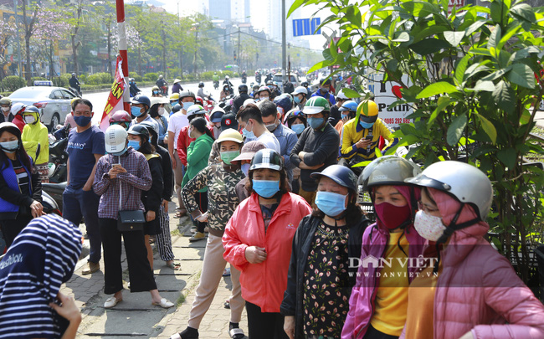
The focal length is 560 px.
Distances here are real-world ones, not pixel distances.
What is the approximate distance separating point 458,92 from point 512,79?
0.30 metres

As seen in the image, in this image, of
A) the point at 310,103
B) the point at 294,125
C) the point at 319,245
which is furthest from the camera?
the point at 294,125

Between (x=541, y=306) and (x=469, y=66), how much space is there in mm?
1149

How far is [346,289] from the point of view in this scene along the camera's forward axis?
348 cm

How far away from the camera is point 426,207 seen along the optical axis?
8.40ft

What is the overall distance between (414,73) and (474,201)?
112 cm

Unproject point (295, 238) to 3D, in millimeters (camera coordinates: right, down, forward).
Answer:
(157, 453, 3689)

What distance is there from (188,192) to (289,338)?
2.06m

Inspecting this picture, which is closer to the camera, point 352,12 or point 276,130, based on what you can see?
point 352,12

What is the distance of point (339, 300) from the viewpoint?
3475 mm

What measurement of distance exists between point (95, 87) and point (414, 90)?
4655 centimetres

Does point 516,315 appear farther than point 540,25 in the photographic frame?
No

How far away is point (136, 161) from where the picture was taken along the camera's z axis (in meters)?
6.07

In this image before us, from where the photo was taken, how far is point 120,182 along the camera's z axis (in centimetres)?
603

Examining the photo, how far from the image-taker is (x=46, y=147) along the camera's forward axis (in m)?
8.91

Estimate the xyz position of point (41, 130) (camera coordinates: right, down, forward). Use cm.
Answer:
(-363, -61, 880)

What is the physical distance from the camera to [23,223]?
6438 millimetres

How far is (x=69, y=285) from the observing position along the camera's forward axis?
6.71 meters

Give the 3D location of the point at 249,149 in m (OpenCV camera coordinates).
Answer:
(-0.21, -0.19, 5.39)

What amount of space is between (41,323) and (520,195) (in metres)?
2.48

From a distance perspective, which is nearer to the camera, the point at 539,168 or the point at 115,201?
the point at 539,168

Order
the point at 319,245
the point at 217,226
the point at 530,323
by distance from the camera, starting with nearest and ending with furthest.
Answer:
the point at 530,323 < the point at 319,245 < the point at 217,226

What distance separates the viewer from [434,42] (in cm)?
279
